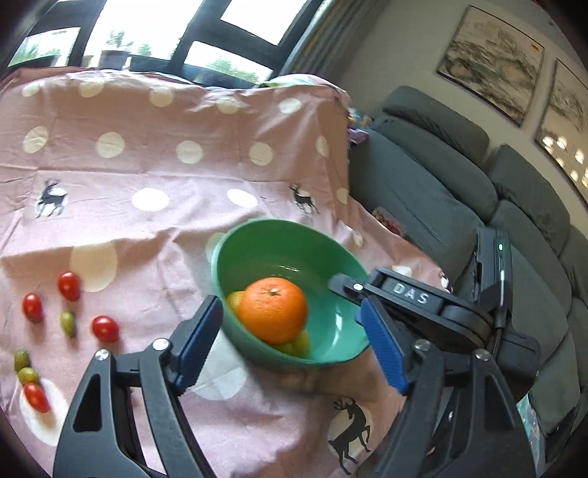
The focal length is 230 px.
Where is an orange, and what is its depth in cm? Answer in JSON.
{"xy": [274, 310], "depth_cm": 17.5}
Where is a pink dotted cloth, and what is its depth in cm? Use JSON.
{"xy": [165, 177], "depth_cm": 39.1}
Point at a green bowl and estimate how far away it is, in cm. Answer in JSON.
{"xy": [257, 235], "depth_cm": 29.1}
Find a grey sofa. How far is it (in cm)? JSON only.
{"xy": [459, 191], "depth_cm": 69.6}
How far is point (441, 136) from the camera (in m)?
0.760
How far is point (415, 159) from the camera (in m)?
0.793
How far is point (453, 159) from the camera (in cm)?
72.2
